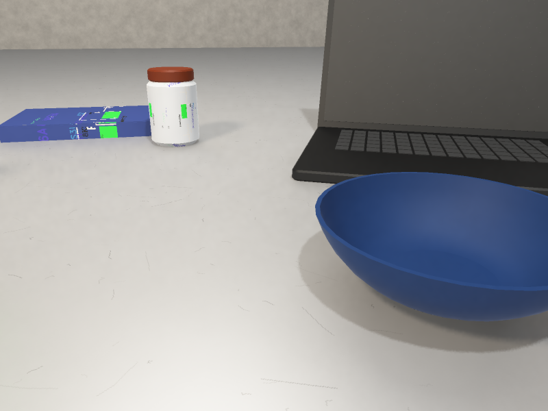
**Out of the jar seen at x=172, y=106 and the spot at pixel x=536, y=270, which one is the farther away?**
the jar seen at x=172, y=106

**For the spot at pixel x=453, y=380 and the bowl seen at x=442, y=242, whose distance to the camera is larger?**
the bowl seen at x=442, y=242

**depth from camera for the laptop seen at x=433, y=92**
62 cm

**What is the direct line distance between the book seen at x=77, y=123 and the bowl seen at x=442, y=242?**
52 cm

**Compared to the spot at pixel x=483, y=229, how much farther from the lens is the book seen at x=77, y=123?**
30 cm

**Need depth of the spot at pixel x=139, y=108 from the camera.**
73 cm

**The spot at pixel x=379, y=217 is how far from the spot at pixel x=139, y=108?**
54 cm

